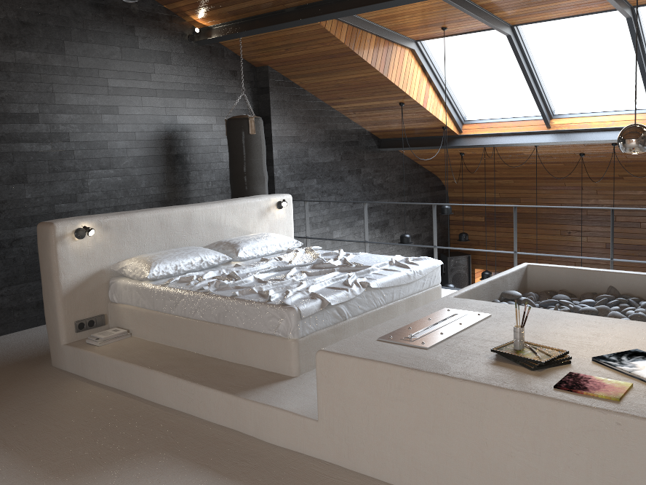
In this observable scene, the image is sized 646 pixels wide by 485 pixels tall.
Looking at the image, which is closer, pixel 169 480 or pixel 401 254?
pixel 169 480

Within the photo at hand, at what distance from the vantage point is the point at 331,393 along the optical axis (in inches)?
126

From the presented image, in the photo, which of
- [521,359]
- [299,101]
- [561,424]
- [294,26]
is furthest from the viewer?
[299,101]

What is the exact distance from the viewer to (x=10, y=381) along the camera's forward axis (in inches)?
186

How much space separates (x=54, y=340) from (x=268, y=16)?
3.95m

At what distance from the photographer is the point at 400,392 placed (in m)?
2.92

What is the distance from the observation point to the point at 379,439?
120 inches

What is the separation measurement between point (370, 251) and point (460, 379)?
24.4ft

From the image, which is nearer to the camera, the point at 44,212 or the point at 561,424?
the point at 561,424

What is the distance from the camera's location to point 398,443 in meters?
2.97

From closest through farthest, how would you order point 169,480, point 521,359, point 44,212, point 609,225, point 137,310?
point 521,359 → point 169,480 → point 137,310 → point 44,212 → point 609,225

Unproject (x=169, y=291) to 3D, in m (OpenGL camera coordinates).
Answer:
(-1.09, -0.35, -4.62)

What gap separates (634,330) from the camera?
3273 mm

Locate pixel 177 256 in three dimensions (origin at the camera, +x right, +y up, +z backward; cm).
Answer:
(-114, -11, -508)

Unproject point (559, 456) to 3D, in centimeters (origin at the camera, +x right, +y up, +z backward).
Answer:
(91, -82, -248)

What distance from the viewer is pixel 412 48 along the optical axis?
812 cm

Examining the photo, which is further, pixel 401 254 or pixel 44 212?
pixel 401 254

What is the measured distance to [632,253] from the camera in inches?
396

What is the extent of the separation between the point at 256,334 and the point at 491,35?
17.7 feet

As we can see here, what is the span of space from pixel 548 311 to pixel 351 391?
1344 mm

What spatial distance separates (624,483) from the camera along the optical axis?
91.8 inches

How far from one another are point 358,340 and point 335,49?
15.9 feet

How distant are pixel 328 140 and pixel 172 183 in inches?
105
